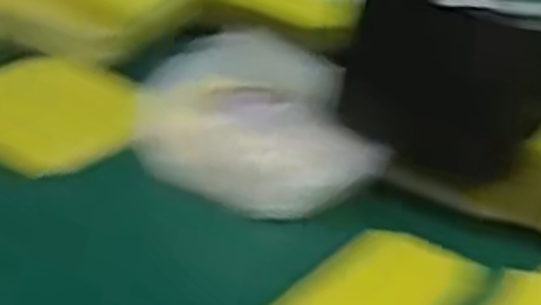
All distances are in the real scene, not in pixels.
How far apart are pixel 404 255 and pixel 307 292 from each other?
0.075 m

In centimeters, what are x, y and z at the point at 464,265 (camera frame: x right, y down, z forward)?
(12.7, 7.4, 64.8)

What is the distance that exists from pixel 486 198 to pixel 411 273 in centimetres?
12.8

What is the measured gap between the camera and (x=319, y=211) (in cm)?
71.7

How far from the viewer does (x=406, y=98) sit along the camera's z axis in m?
0.748

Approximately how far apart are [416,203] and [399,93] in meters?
0.084

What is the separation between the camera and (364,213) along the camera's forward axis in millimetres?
724

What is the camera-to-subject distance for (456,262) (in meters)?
0.649

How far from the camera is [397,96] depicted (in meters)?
0.743

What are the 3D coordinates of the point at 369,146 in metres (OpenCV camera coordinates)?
(0.073, -0.004, 0.737)

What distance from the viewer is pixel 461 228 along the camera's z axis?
713 millimetres

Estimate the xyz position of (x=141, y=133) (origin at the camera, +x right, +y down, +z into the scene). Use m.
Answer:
(-0.090, -0.013, 0.708)

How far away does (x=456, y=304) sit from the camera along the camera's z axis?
0.613 meters

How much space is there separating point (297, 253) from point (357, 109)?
120mm

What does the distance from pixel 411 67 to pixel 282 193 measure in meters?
0.140

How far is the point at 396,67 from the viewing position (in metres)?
0.741

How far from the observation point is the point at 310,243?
2.301 feet

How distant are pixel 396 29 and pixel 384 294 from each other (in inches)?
8.61
